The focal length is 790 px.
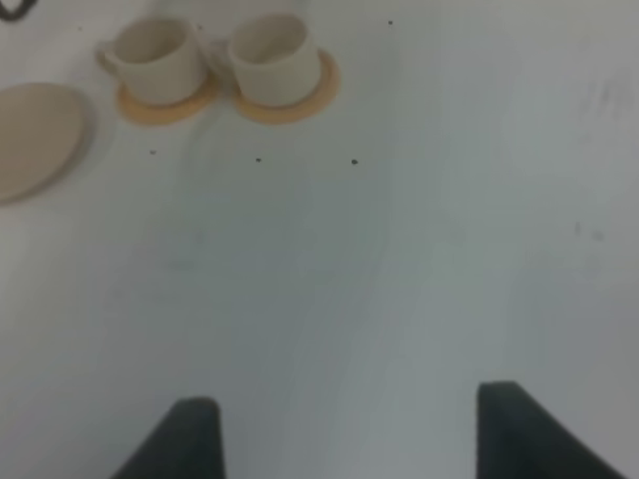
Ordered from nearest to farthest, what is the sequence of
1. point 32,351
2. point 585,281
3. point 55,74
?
point 585,281
point 32,351
point 55,74

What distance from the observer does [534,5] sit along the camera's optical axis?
49.4 cm

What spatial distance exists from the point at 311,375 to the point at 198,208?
0.13m

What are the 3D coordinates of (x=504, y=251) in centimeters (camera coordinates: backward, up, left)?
(-38.3, -0.6, -8.9)

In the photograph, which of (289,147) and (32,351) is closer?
(32,351)

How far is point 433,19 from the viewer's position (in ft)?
1.66

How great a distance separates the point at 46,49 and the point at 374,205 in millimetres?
302

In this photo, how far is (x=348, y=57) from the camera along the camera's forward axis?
0.50 m

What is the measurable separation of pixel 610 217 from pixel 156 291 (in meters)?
0.23

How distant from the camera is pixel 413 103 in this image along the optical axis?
46.1cm

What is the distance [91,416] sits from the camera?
0.37 metres

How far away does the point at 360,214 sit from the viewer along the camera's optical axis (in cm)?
41.6

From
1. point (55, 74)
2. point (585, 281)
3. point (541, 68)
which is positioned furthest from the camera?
point (55, 74)

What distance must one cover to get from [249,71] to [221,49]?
85 mm

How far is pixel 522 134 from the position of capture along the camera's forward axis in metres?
0.43

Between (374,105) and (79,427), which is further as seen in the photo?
(374,105)

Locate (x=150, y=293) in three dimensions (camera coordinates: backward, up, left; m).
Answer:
(-0.411, -0.028, 0.088)

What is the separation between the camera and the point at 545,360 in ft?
1.12

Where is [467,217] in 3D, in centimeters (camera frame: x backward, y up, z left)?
(-40.0, 1.1, -7.5)

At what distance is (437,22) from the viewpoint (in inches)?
19.83

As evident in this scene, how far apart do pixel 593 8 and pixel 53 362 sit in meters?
0.37

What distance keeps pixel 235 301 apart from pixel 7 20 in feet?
1.16
